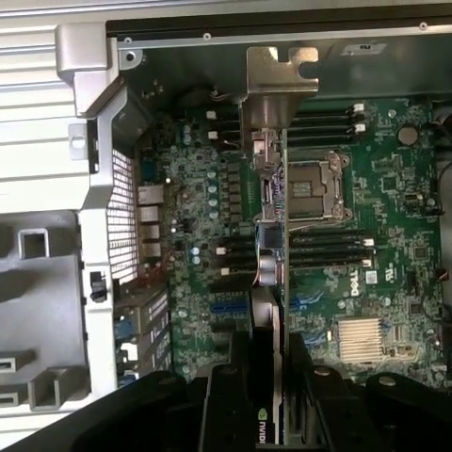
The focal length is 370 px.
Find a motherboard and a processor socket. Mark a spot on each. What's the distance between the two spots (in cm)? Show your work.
Motherboard: pixel (364, 297), depth ≈ 38.5 cm
Processor socket: pixel (314, 198), depth ≈ 38.0 cm
Difference in the image plane ≈ 11.5 cm
Depth difference = 38.5 - 38.0 = 0.5 cm
Distance = sqrt(difference in the image plane^2 + depth difference^2) = sqrt(11.5^2 + 0.5^2) = 11.5 cm
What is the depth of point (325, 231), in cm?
38.1
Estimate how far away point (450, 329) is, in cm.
38.3
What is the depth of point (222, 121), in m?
0.38
